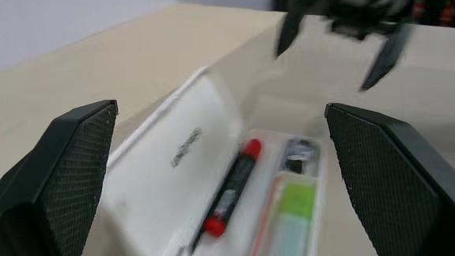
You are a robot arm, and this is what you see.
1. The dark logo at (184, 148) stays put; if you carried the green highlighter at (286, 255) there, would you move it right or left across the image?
Left
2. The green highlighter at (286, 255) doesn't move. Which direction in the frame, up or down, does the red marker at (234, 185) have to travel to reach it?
Down
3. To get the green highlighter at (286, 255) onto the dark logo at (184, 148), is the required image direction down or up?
Up
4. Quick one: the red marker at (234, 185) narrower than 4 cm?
Yes
